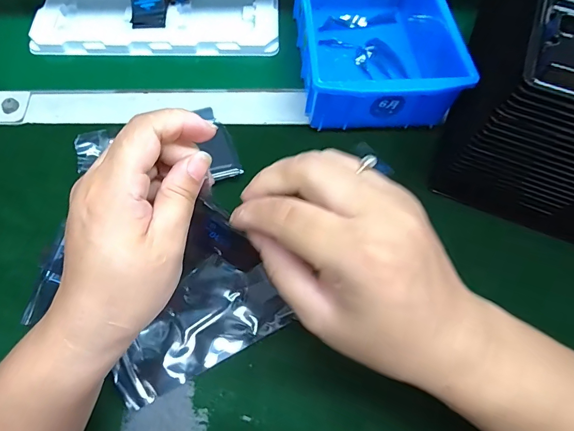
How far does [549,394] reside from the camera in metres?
0.18

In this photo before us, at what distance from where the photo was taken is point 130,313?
17.0 centimetres

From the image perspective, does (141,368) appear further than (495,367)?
Yes

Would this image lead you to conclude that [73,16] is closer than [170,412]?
No

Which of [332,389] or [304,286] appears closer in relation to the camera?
[304,286]

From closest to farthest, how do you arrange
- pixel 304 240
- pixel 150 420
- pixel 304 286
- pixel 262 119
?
pixel 304 240 → pixel 304 286 → pixel 150 420 → pixel 262 119

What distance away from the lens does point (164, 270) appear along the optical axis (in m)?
0.17

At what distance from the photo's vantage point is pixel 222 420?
0.27m

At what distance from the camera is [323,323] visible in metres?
0.18

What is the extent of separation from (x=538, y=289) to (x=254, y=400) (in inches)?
11.41

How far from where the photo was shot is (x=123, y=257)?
161 mm

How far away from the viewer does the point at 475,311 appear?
190mm

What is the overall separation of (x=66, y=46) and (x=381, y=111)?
0.34 meters

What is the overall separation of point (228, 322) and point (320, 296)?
0.443 ft

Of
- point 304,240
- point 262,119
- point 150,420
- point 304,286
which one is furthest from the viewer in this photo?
point 262,119

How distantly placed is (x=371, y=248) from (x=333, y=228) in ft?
0.05

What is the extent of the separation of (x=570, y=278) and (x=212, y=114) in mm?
358

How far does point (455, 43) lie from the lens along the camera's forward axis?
1.188ft

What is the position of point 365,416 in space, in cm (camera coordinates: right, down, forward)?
(5.0, 13.4, 27.6)

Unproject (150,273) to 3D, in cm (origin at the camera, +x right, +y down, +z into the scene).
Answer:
(-6.2, 2.6, 16.9)

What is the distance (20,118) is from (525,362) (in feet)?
1.45

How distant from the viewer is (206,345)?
0.922 feet

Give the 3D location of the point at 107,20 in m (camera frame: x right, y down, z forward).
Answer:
(-0.219, -0.237, 0.436)
